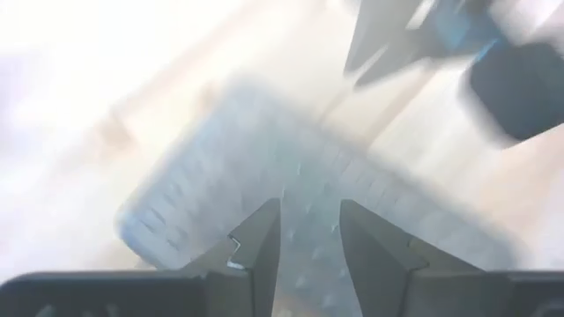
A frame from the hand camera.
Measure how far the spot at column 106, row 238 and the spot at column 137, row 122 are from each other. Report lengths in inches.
3.3

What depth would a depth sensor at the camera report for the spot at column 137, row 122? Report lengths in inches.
8.4

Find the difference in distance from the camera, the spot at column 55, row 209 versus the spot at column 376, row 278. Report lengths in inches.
4.9

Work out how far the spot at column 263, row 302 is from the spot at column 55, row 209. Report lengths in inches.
7.8

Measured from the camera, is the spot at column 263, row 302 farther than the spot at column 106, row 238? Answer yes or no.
No

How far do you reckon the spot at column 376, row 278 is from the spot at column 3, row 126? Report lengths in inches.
10.7

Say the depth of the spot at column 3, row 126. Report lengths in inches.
8.2

